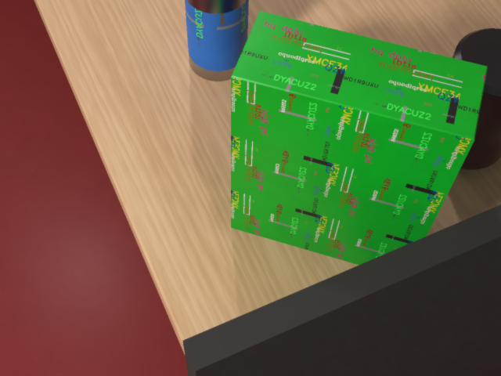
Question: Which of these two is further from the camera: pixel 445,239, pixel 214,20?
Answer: Pixel 214,20

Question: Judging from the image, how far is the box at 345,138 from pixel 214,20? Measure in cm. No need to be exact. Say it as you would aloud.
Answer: Twenty-two centimetres

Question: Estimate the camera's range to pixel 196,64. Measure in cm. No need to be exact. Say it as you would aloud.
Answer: Sixty-eight centimetres

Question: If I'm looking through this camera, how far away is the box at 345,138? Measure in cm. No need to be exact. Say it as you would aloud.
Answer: Forty-five centimetres

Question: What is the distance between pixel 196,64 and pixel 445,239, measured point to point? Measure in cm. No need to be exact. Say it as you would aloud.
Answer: Thirty-two centimetres

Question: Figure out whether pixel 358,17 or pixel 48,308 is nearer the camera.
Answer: Pixel 358,17

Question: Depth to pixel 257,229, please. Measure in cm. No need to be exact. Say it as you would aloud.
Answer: Fifty-nine centimetres

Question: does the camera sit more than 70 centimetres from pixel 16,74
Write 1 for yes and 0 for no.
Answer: 1

